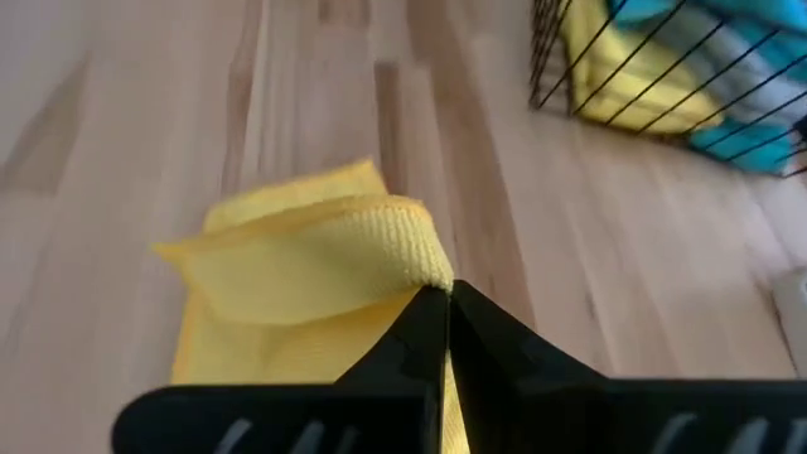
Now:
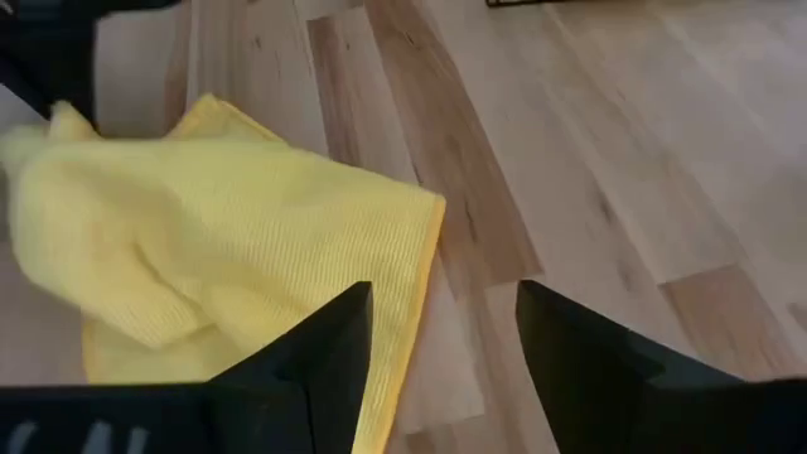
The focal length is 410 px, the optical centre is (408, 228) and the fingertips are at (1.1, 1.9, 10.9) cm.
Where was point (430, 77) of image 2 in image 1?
[475, 157]
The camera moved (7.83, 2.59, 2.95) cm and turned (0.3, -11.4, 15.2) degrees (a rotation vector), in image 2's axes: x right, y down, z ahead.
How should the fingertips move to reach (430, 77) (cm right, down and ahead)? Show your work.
In image 1: (475, 157)
Lens distortion: small
With the camera's turn undone = (475, 157) rotated by (-0.3, 11.4, -15.2) degrees = (539, 129)
Disparity in x = 539 - 430 = 109 px
Pixels from centre = 539 - 408 = 131 px
Depth = (focal length · move right - pixels from centre · move ahead) / disparity = (410 · 7.83 - 131 · 2.95) / 109 = (3210.3 - 386.45) / 109 = 2823.85 / 109 = 25.9 cm
Right of the camera = (x - centre x) · depth / focal length = (430 - 408) · 25.9 / 410 = 1.4 cm
Down from the camera = (y - centre y) · depth / focal length = (77 - 228) · 25.9 / 410 = -9.5 cm
From the fingertips = (right, down, depth) - fingertips = (1.4, -9.5, 25.9) - (1.1, 1.9, 10.9) = (0.3, -11.4, 15.0) cm
Between the fingers? no
